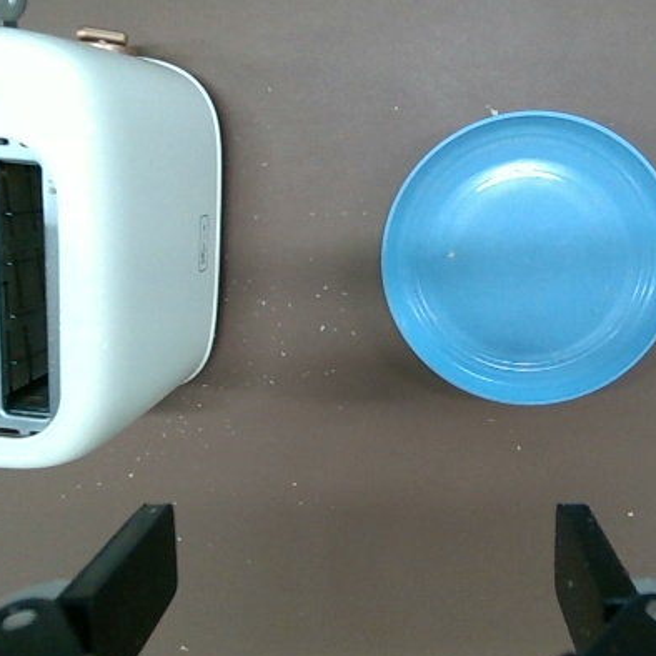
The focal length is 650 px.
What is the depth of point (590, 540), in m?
0.128
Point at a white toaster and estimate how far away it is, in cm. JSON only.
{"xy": [120, 200], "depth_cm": 31.6}
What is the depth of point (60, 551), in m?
0.524
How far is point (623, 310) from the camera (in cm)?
44.3
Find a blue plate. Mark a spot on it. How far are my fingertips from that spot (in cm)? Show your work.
Where the fingertips would meet: at (368, 517), depth ≈ 16.4 cm
Blue plate: at (531, 260), depth ≈ 44.7 cm
Ahead = object depth − fingertip depth = 44.7 − 16.4 = 28.3 cm
Right of the fingertips ≈ 9.6 cm
Down from the fingertips ≈ -7.2 cm
Distance = √(ahead² + right² + down²) = √(28.3² + 9.6² + (-7.2)²) = 30.7 cm
